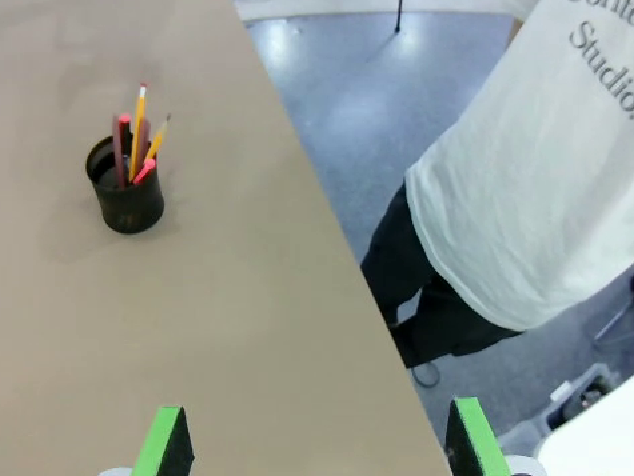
Query: Who's closer to the camera, the holder located at column 131, row 188 or the point at column 467, row 284?
Result: holder located at column 131, row 188
Query: Who's closer to the camera, the point at column 318, row 166 or the point at column 106, row 144?
Result: point at column 106, row 144
Query: Who's closer to the camera, the point at column 222, row 15 or the point at column 495, row 223?
Result: point at column 495, row 223
Query: Who's closer to the camera, the point at column 374, row 78 or the point at column 148, row 2?
Result: point at column 148, row 2
Query: Can you measure the holder located at column 131, row 188 to the point at column 374, row 78, in cm? Number only.
Result: 187.9
